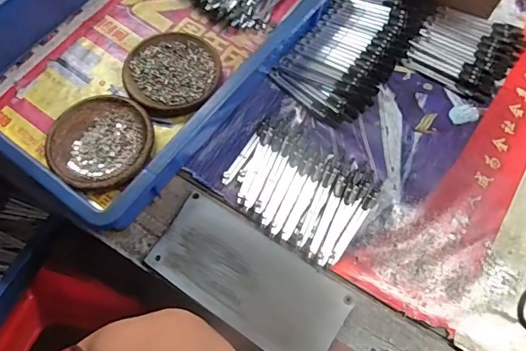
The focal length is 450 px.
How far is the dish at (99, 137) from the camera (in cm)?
50.7
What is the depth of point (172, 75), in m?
0.54
